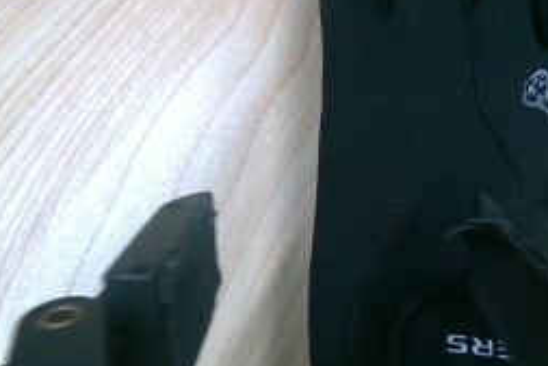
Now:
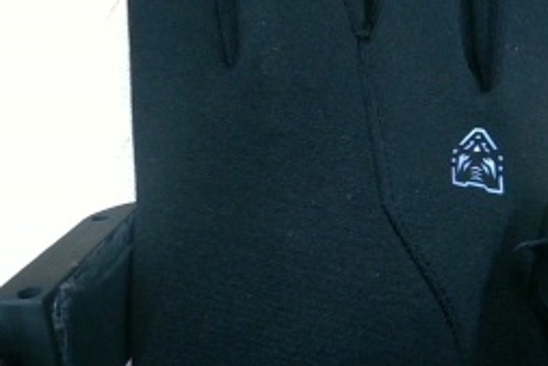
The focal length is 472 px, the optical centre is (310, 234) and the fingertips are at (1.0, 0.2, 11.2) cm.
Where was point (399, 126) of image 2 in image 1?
[490, 62]
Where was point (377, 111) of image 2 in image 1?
[477, 53]
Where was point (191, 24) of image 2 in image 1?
out of view
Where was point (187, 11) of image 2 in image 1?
out of view
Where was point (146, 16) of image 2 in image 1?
out of view
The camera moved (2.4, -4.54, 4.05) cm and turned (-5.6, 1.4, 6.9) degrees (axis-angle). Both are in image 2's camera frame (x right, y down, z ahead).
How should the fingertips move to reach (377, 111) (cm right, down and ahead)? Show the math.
Same point in image 1: (477, 53)
Lens distortion: small
With the camera's turn undone = (477, 53) rotated by (5.6, -1.4, -6.9) degrees = (445, -20)
Disparity in y = -20 - 111 = -131 px
Pixels from centre = -20 - 234 = -254 px
Depth = (focal length * move down - pixels from centre * move ahead) / disparity = (472 * (-4.54) - (-254) * 4.05) / (-131) = (-2142.88 - (-1028.7)) / (-131) = -1114.18 / (-131) = 8.5 cm
Right of the camera = (x - centre x) * depth / focal length = (377 - 310) * 8.5 / 472 = 1.2 cm
Down from the camera = (y - centre y) * depth / focal length = (111 - 234) * 8.5 / 472 = -2.2 cm
Offset = (right, down, depth) - fingertips = (1.2, -2.2, 8.5) - (1.0, 0.2, 11.2) = (0.2, -2.4, -2.7) cm
Between the fingers? no
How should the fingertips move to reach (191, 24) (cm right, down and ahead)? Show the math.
Same point in image 1: out of view, so can't triangulate
Depth by eye ≈ 9.7 cm
Right of the camera = (x - centre x) * depth / focal length = (191 - 310) * 9.7 / 472 = -2.4 cm
Down from the camera = (y - centre y) * depth / focal length = (24 - 234) * 9.7 / 472 = -4.3 cm
Offset = (right, down, depth) - fingertips = (-2.4, -4.3, 9.7) - (1.0, 0.2, 11.2) = (-3.4, -4.5, -1.5) cm
Between the fingers? no
